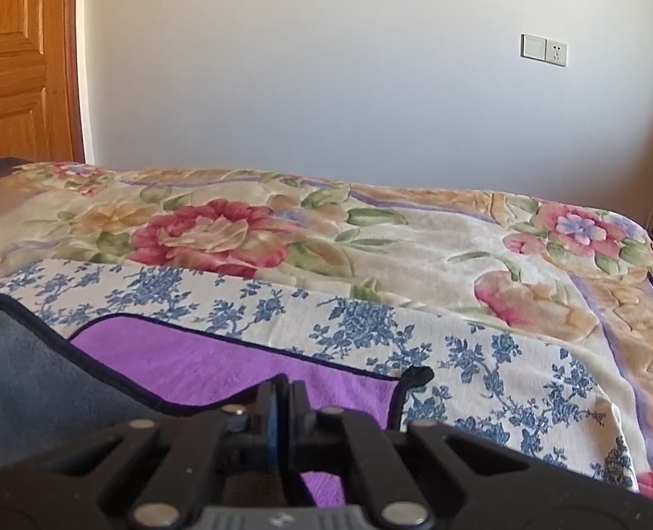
Quick one: depth of the spot at (60, 118)? In m, please.
Answer: 1.6 m
How far away does the spot at (448, 91) sit from the point where this was shot? In m, please.
Answer: 1.4 m
How far is the spot at (631, 352) from me, looking through this camera? In m, please.
Answer: 0.4 m
what is distance of the spot at (234, 98) to the camera
In m, please.
Answer: 1.6 m
The spot at (156, 76) is further than the spot at (447, 39) by how much? In m, please.
Answer: 0.3 m
